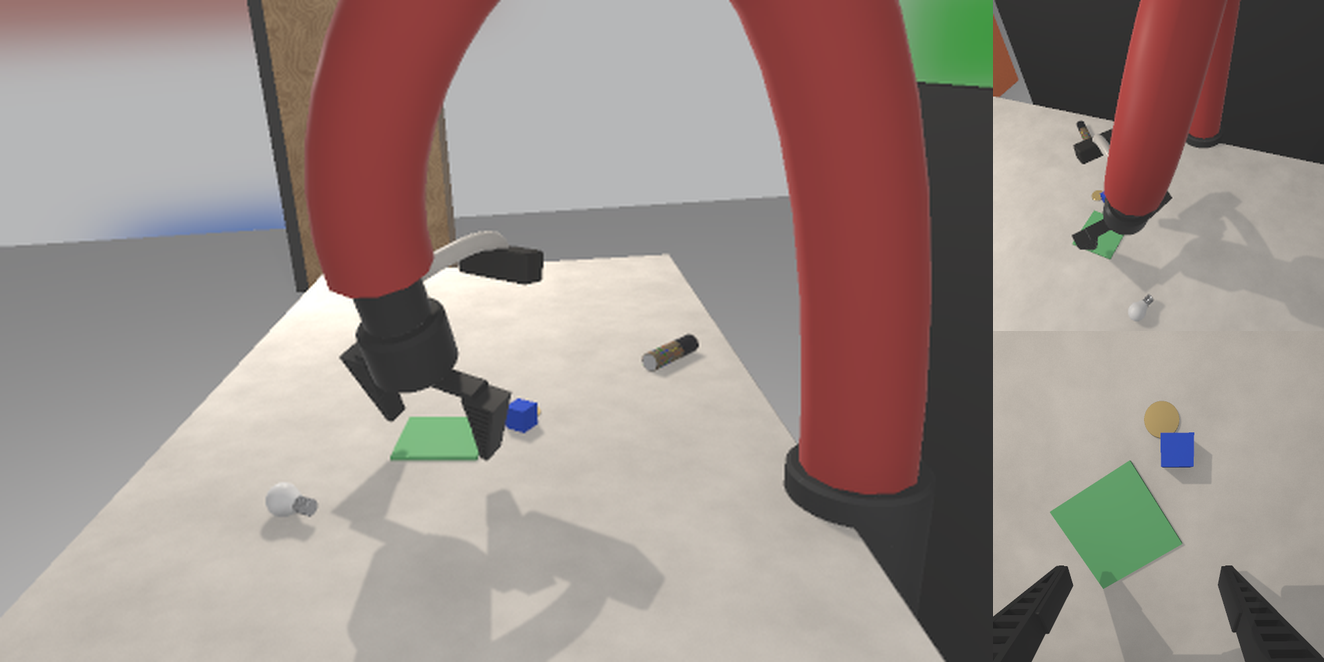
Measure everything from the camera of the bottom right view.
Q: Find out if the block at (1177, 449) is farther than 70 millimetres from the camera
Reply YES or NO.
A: YES
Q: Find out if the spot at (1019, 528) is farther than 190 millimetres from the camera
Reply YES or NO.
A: NO
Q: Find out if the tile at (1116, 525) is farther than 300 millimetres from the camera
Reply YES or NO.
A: NO
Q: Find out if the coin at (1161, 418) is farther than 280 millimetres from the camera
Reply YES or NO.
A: NO
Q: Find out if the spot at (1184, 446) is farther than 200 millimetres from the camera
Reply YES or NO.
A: NO
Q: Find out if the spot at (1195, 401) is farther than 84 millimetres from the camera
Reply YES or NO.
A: YES
